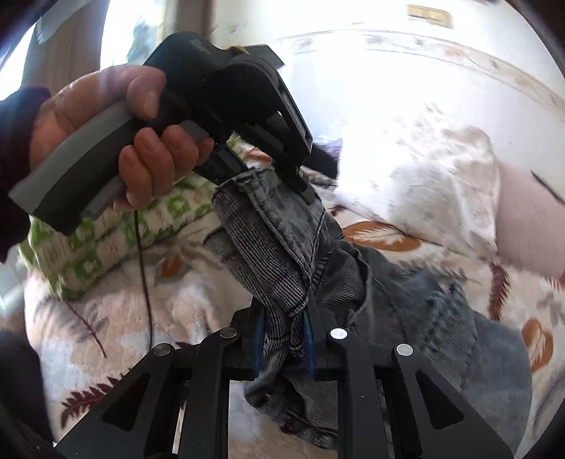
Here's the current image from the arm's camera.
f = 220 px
What distance separates the point at (239,187) from the camera? -> That's 10.1 cm.
Camera distance of the point at (335,202)? -> It's 44.0 cm away.
What is the distance between the point at (417,261) and the point at (335,202), measured point to point? -> About 21.6 cm.
Find the distance between the point at (322,76) and the camera. -> It's about 65.9 cm away.
